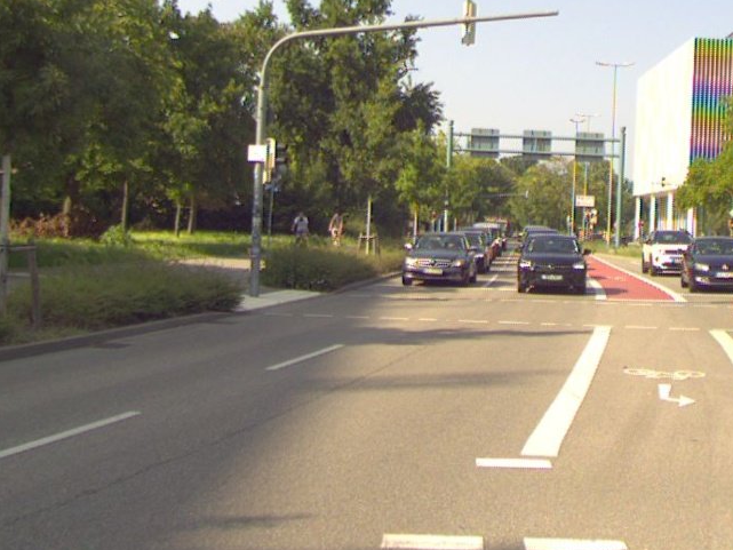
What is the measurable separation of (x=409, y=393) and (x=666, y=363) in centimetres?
417

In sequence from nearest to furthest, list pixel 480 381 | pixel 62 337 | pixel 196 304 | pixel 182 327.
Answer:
1. pixel 480 381
2. pixel 62 337
3. pixel 182 327
4. pixel 196 304

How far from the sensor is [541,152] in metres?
69.9

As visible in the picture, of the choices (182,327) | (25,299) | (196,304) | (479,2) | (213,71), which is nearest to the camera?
(25,299)

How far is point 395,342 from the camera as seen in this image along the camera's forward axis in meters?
15.0

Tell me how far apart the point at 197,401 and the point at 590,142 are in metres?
62.4

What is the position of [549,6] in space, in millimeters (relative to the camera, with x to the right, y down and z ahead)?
(3566, -5040, 21834)

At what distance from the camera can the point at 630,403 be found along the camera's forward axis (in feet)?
32.7

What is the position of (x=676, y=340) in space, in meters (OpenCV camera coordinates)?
(4.39, 0.88, 15.93)

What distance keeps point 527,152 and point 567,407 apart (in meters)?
61.3

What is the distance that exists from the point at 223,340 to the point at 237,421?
20.9ft

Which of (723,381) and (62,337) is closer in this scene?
(723,381)

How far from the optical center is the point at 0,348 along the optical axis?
1282 centimetres

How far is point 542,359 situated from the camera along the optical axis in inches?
525

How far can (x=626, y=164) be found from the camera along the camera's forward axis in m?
69.3

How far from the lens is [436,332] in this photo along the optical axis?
1668 centimetres

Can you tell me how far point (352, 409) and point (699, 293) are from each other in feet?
65.0

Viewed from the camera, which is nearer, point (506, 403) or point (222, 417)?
point (222, 417)

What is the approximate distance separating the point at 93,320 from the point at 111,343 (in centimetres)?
102

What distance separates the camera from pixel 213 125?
3800 cm

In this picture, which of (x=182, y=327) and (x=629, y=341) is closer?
(x=629, y=341)

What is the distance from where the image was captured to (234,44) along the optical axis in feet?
126

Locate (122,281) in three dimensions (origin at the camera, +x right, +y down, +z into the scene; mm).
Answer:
(-3600, 87, 17025)
